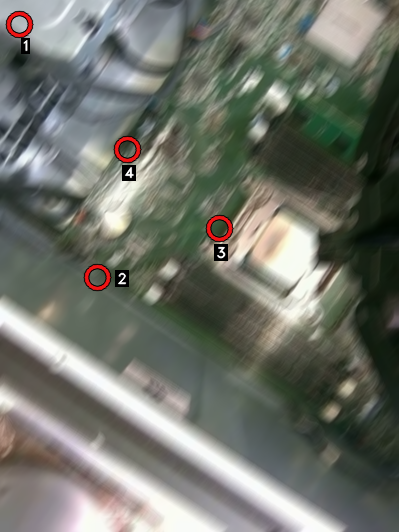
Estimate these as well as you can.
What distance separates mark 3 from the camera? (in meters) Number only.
0.243
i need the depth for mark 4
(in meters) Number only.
0.243
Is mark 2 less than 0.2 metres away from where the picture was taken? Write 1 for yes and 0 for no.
0
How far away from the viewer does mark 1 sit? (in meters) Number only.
0.164
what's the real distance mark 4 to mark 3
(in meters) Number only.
0.089
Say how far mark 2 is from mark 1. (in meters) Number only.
0.151
